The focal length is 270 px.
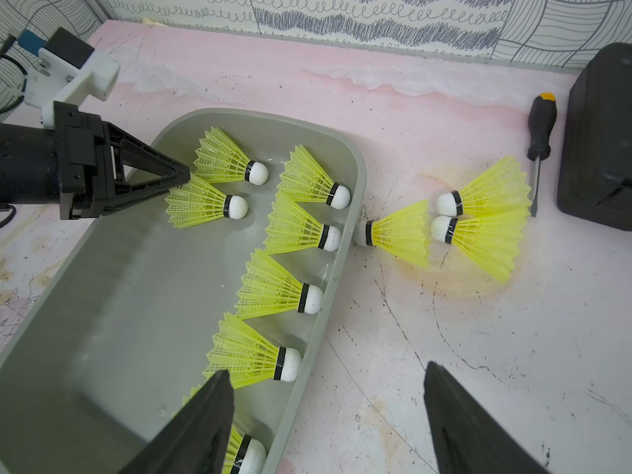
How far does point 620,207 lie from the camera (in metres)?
0.229

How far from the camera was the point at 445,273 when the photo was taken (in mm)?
267

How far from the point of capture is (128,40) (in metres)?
0.537

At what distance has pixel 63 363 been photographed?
272 millimetres

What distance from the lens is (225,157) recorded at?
315 millimetres

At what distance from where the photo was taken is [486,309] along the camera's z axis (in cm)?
24.8

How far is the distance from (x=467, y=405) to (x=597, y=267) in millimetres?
290

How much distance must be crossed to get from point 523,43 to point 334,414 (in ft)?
1.676

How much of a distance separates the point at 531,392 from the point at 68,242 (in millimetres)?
534

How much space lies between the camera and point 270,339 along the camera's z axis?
0.265 meters

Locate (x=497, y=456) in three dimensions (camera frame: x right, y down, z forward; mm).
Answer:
(40, 45, 58)

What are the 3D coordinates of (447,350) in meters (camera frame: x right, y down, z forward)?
(0.121, 0.097, 0.240)

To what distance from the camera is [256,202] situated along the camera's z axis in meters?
0.332

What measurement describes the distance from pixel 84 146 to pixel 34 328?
16.2 centimetres

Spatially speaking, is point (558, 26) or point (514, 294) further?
point (558, 26)

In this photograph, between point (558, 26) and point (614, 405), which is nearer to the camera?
point (614, 405)

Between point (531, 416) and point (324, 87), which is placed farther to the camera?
point (324, 87)

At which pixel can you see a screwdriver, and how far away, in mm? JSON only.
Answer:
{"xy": [541, 123], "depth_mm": 296}
